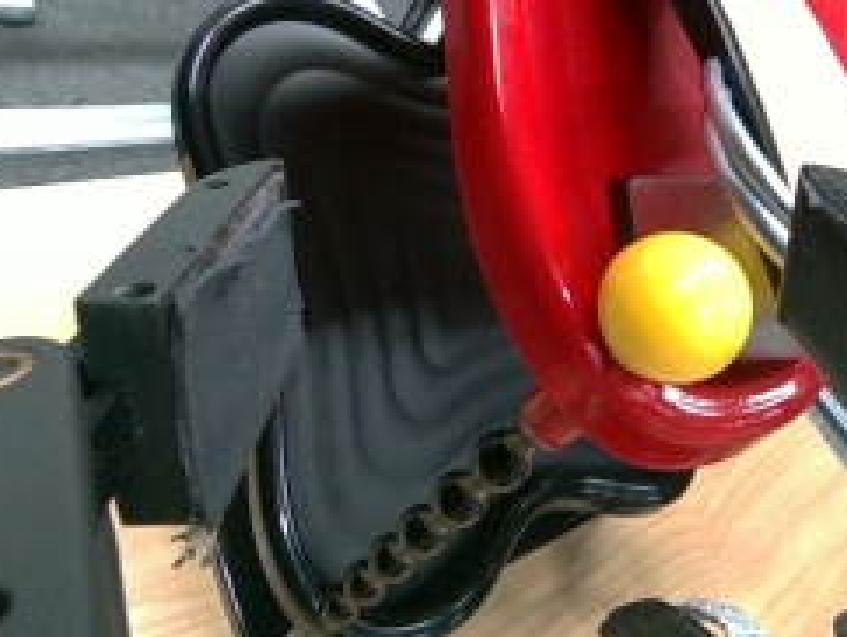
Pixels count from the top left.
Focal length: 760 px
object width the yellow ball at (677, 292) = 31 millimeters
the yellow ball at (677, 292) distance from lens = 153 millimeters
